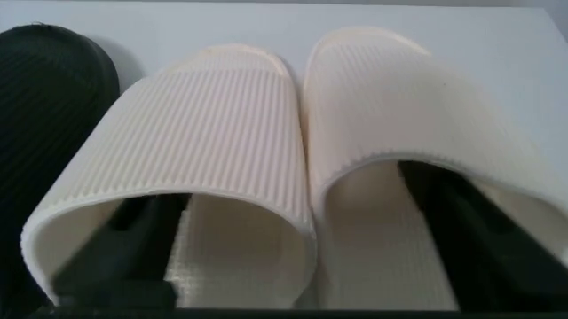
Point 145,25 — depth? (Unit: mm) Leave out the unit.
217
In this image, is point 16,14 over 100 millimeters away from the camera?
Yep
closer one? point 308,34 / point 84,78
point 84,78
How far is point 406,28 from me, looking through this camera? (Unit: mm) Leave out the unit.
222
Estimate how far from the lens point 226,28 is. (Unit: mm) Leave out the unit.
218
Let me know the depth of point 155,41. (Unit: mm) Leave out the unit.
210
